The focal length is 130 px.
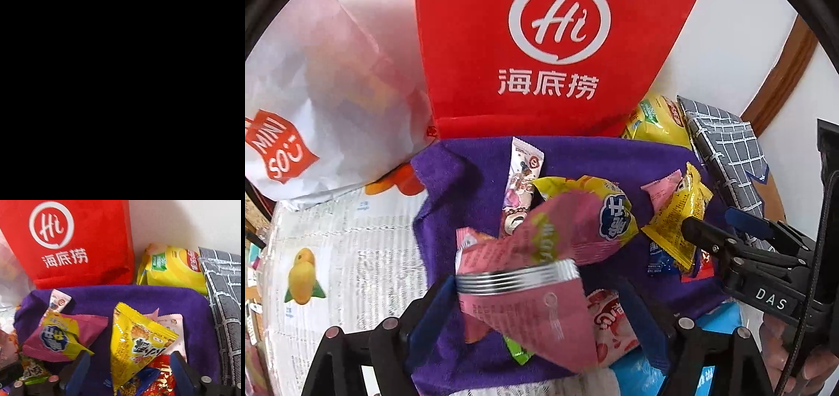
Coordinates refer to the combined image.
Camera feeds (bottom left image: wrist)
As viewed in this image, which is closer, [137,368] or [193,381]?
[193,381]

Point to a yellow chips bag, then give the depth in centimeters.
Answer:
[172, 268], 22.2 centimeters

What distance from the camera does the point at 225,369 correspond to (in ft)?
0.386

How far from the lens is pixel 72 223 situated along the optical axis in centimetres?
15.7

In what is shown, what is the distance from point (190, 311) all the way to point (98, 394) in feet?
0.594

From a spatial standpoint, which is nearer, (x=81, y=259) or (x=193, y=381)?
(x=193, y=381)

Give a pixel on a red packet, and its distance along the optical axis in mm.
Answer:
[159, 384], 124 mm

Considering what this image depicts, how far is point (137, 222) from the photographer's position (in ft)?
0.826

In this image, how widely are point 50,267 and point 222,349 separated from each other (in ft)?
1.072

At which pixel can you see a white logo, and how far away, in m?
(71, 225), 0.159 m

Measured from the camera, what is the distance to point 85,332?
172 millimetres

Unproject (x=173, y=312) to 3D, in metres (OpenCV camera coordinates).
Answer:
(0.083, 0.020, 0.196)

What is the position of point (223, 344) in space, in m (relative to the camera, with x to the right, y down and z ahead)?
(0.154, 0.063, 0.143)

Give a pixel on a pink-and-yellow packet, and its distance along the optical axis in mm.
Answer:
(63, 336), 143 mm

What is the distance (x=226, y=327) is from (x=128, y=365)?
132mm

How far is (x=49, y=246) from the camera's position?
187 mm

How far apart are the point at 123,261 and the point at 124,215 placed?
0.245 feet

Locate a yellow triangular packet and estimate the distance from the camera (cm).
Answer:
(133,343), 11.5 cm

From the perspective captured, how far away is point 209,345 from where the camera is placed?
13.5 cm

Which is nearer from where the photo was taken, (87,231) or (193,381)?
(193,381)

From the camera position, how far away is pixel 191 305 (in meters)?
0.184

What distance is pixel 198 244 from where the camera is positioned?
0.255 meters
